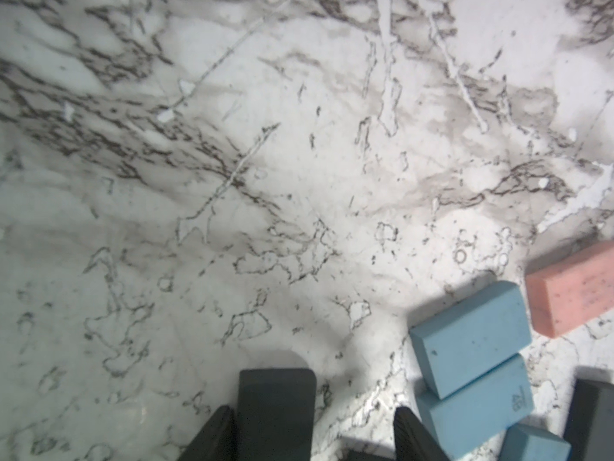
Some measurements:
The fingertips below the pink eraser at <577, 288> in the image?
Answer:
Yes
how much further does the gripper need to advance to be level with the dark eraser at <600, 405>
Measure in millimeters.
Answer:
19 millimeters
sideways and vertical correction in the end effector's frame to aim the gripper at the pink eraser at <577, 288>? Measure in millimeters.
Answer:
Right by 103 millimeters, up by 26 millimeters
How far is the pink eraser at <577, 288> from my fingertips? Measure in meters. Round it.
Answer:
0.11 meters
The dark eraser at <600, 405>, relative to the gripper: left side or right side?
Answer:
Right
